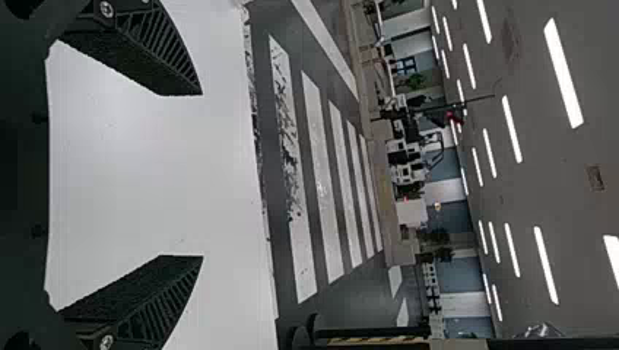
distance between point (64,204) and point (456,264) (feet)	50.3
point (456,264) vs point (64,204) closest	point (64,204)
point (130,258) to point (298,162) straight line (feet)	8.3
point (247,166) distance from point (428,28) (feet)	52.1
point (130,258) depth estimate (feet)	1.1
